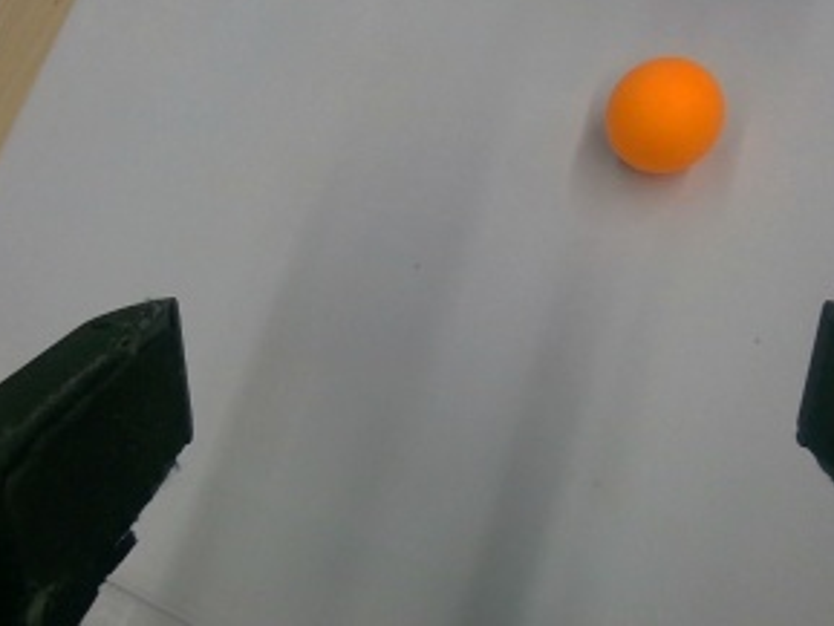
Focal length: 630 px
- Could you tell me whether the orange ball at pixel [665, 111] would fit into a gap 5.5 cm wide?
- Yes.
